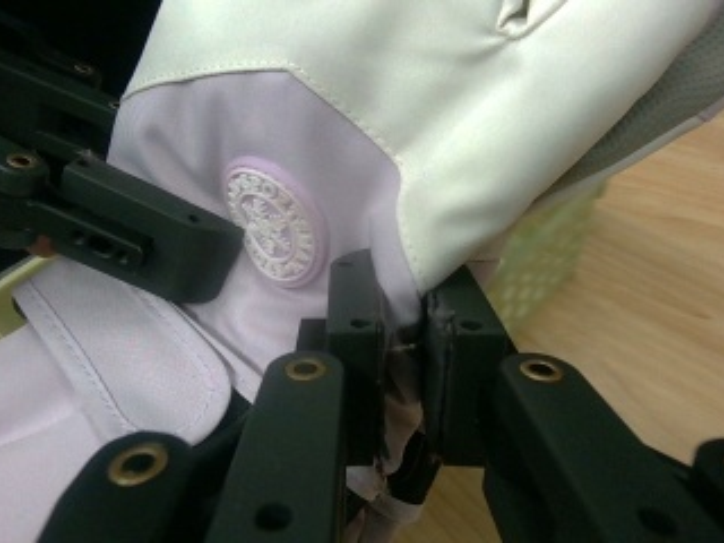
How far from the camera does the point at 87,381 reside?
10.6 centimetres

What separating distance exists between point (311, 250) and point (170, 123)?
0.045 meters

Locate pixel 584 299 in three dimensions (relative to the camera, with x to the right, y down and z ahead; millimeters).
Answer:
(127, 16, 284)

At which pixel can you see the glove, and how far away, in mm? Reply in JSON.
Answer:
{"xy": [410, 136], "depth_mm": 83}

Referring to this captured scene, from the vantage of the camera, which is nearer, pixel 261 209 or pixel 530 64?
pixel 530 64

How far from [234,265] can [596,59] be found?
0.075 meters

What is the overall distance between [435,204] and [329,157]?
21 mm

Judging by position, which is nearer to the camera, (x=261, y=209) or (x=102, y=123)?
(x=261, y=209)

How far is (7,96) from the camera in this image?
130 mm

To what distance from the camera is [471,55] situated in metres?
0.076

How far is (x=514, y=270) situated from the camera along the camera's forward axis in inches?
8.54

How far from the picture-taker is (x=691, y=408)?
236 mm

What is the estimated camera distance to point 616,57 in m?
0.068

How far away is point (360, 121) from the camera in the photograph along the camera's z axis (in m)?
0.084

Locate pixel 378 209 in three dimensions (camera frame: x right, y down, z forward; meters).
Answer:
(0.003, -0.011, 0.089)

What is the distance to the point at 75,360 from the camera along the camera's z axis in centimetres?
10.7

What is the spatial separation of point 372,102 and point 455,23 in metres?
0.018

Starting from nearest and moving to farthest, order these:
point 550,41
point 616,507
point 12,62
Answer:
point 616,507 → point 550,41 → point 12,62
